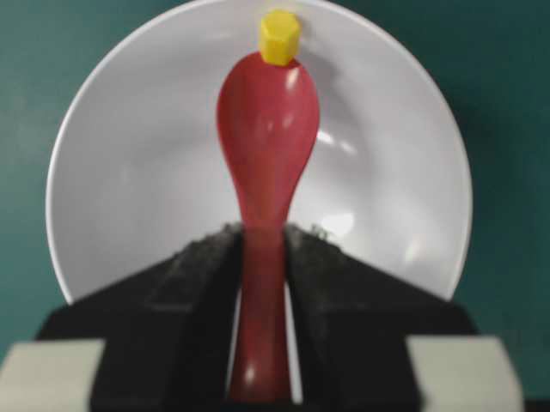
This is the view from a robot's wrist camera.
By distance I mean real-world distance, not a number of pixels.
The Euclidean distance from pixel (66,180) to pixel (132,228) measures 3.7 centimeters.
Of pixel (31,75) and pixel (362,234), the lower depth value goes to pixel (362,234).
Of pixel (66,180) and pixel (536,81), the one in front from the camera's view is pixel (66,180).
